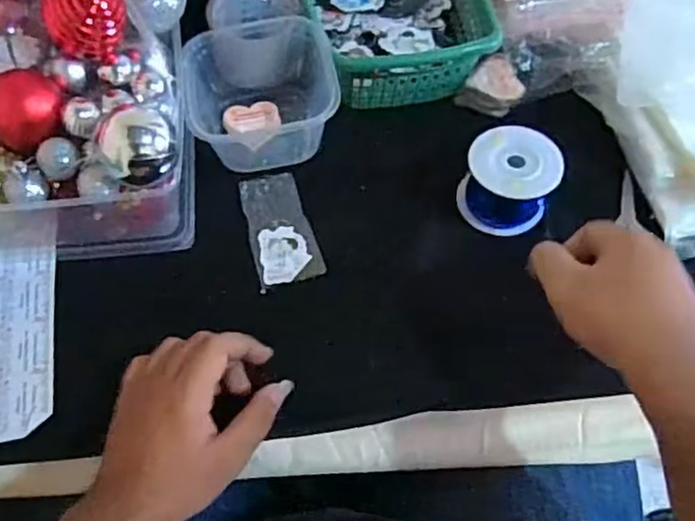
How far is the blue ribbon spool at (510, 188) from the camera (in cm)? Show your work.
Edge pixels: (510, 125), (510, 237)
Physical span ≈ 8.6 cm
Span in pixels = 237 - 125 = 112 px
Focal length ≈ 670 px
Depth = focal length × physical span / span in pixels = 670 × 8.6 / 112 = 51.4 cm
